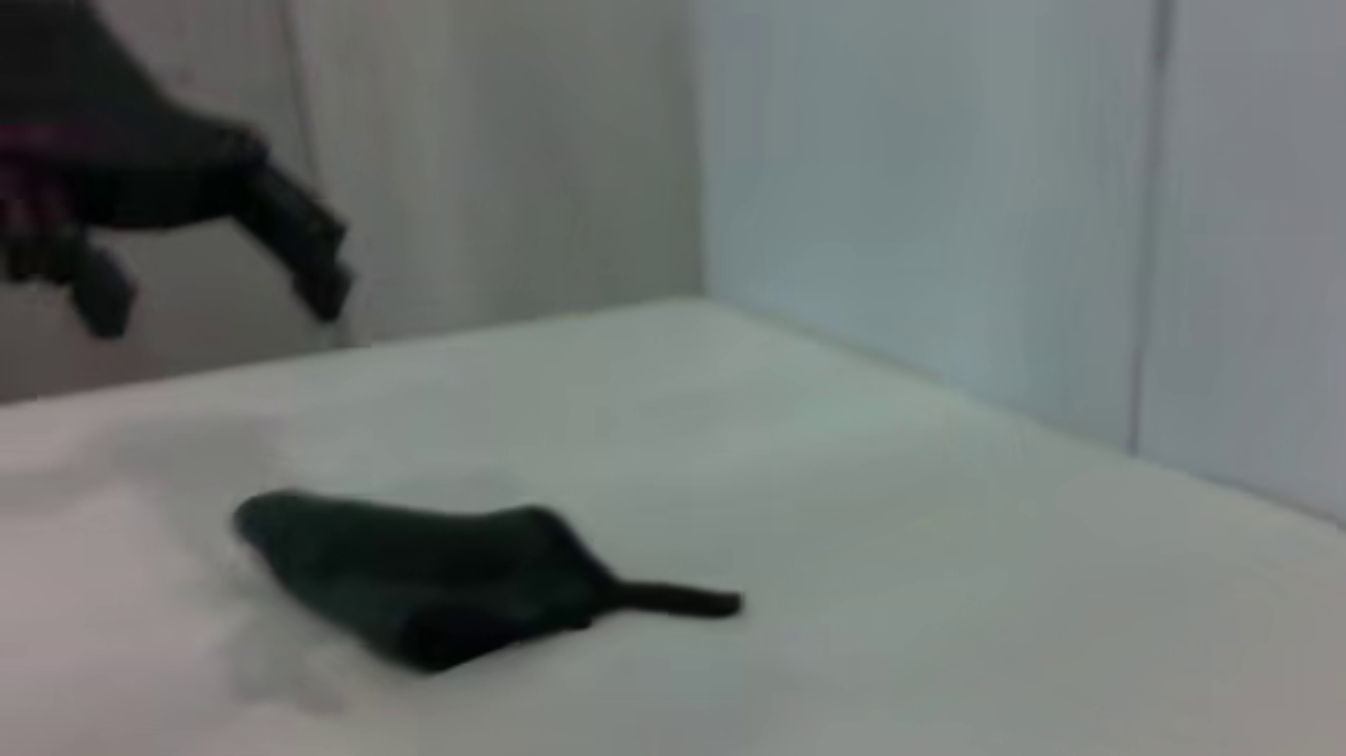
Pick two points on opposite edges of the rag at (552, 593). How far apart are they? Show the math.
Actual size: about 16.7 cm
Opposite edges: (275, 575), (741, 606)
Apparent size = sqrt((741 - 275)^2 + (606 - 575)^2) = 467 px
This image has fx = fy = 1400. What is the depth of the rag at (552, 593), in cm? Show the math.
Distance = focal length * actual size / apparent size = 1400 * 16.7 / 467 = 50.1 cm
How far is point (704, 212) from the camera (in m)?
0.917
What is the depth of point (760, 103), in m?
0.840
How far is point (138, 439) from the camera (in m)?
0.688
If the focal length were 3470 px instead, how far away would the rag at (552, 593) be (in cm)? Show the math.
Distance = focal length * actual size / apparent size = 3470 * 16.7 / 467 = 124.1 cm
